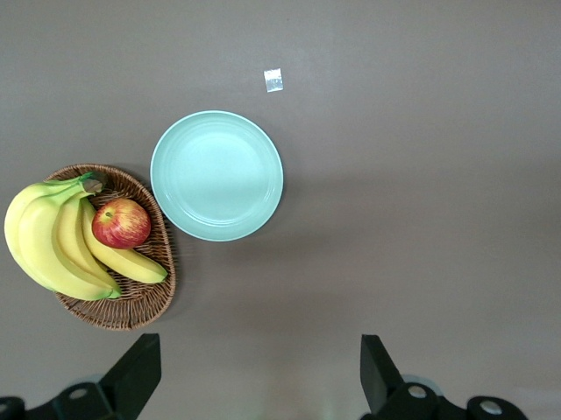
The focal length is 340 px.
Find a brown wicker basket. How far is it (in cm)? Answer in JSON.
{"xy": [132, 306], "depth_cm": 57.8}
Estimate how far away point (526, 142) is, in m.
0.520
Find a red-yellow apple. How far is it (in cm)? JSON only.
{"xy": [121, 223], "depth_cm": 48.2}
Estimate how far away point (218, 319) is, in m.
0.603
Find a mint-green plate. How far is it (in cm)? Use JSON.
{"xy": [216, 175], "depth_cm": 52.7}
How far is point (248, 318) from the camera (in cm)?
60.2
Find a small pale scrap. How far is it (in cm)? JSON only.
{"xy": [273, 79], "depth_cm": 49.4}
